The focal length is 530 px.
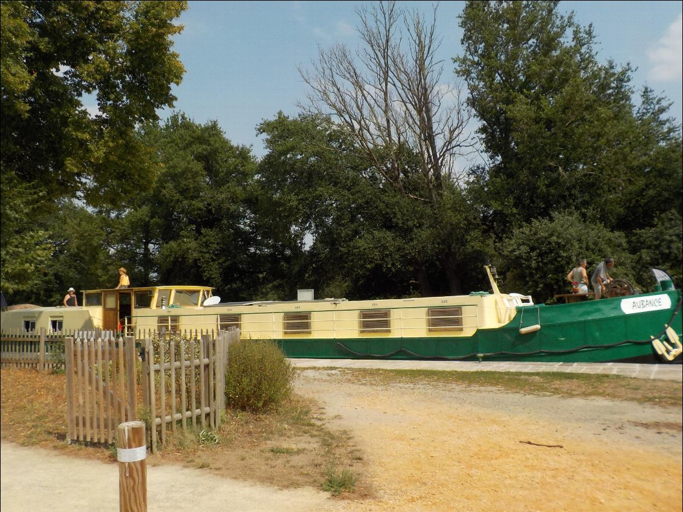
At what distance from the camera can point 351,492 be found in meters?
4.07

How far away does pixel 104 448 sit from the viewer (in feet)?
18.2

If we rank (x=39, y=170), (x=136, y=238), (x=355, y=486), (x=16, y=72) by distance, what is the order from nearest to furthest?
(x=355, y=486) → (x=16, y=72) → (x=39, y=170) → (x=136, y=238)

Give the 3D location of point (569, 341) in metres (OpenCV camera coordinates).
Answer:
(3.87, 1.45, 8.98)

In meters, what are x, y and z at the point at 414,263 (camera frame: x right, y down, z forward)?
(3.07, 0.33, 22.12)

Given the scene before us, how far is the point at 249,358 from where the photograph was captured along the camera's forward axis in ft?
21.5

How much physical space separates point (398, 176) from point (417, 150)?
55.2 inches

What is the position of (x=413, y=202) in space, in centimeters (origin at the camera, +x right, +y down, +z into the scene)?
(309, -232, 2281)

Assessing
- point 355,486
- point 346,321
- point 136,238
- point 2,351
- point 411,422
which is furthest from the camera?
point 136,238

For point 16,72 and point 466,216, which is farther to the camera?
point 466,216

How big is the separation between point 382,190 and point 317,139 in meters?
3.85

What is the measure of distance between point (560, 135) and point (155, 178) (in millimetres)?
9732

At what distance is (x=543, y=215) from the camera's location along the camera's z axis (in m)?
5.79

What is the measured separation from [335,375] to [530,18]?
45.2 feet

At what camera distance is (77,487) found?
447cm

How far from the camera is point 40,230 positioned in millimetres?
8188

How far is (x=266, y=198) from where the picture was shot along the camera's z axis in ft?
82.6

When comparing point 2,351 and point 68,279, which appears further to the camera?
point 68,279

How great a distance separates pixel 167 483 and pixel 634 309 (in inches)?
150

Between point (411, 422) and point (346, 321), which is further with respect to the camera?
point (346, 321)

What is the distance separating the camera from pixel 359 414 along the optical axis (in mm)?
6547

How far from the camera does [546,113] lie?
30.7ft

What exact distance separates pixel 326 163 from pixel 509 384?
58.8 ft
